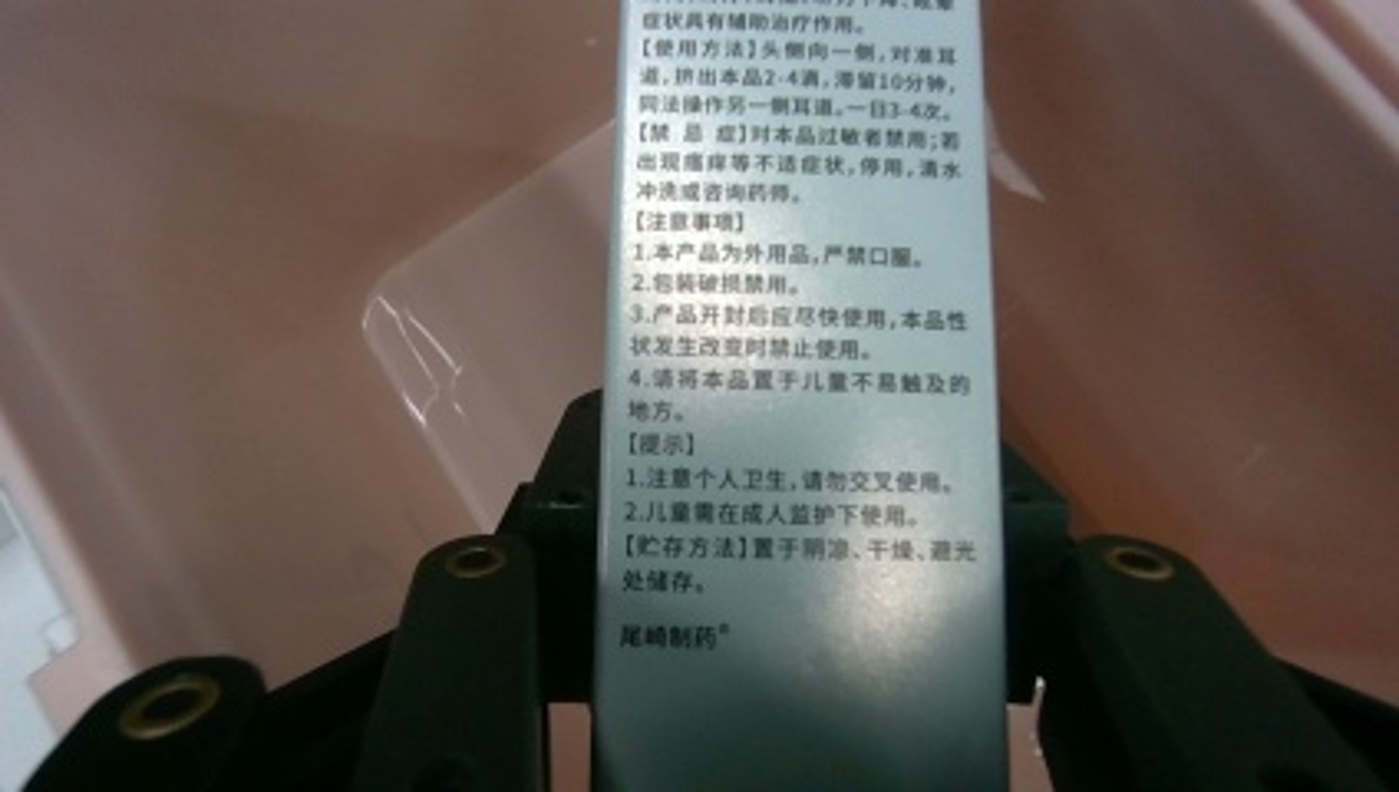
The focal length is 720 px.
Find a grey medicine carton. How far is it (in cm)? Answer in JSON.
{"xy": [800, 381], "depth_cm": 7.3}
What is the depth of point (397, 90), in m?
0.163
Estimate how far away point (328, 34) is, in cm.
14.1
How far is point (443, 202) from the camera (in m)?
0.206
